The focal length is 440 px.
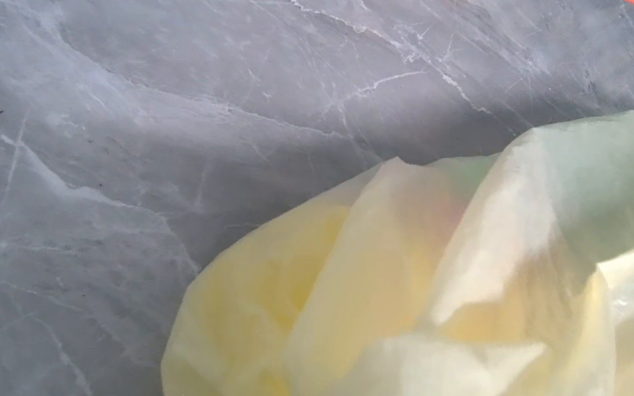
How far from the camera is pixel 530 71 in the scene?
1.040ft

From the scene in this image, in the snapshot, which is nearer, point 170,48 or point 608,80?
point 170,48

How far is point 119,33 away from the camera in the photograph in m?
0.204

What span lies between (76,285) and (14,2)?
12.1 centimetres

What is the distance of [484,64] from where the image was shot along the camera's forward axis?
298 millimetres

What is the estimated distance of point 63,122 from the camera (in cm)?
18.0

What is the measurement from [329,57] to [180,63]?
8.2cm

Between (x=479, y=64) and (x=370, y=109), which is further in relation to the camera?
(x=479, y=64)

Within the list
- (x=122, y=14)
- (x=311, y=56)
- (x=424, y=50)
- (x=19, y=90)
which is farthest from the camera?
(x=424, y=50)

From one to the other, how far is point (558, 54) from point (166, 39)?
0.297 metres

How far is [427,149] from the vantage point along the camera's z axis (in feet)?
0.810

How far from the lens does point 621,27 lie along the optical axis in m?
0.403

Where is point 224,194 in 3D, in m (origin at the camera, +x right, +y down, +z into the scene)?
(-0.040, -0.002, 0.192)

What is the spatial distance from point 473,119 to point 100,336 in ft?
0.746

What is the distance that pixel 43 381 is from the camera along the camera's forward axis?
14.6cm

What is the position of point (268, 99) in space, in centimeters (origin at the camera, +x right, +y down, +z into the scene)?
(-2.4, -4.7, 22.0)

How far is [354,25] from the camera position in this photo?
265mm

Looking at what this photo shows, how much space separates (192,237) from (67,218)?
0.045 m

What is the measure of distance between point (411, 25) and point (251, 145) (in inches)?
5.84

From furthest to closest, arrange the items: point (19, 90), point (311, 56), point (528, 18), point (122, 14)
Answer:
1. point (528, 18)
2. point (311, 56)
3. point (122, 14)
4. point (19, 90)

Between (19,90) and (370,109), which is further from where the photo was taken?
(370,109)

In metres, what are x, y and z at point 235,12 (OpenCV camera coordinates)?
(-0.043, -0.093, 0.234)

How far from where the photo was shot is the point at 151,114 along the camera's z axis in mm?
194
